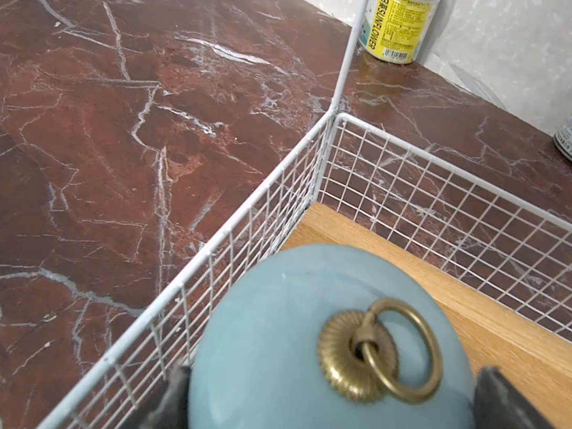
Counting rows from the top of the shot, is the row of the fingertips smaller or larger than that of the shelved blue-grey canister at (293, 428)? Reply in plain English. The row number is smaller for the fingertips.
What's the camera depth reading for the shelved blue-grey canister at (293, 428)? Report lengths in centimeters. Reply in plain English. Around 7.7 cm.
